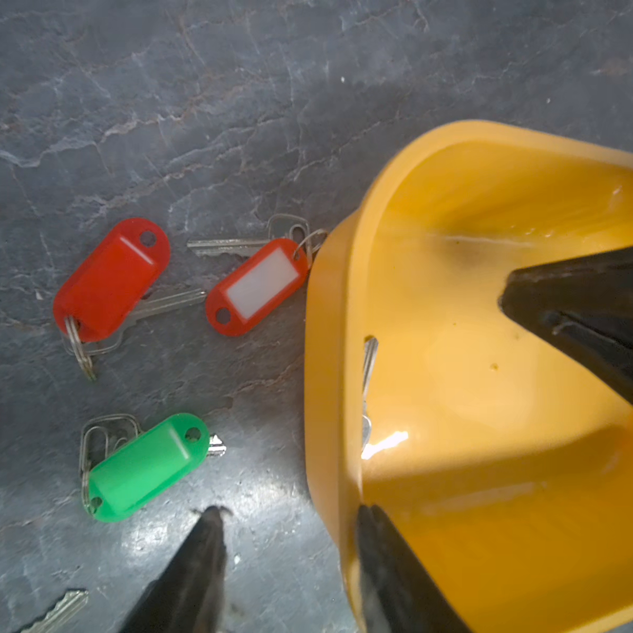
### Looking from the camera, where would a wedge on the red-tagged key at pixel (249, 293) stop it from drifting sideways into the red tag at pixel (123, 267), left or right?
Left.

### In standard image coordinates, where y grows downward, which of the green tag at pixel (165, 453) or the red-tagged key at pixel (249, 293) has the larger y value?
The green tag.

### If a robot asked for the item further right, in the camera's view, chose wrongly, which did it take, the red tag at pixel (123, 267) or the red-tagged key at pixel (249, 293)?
The red tag.

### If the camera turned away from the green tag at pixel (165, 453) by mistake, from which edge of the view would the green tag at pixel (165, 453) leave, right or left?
Left.

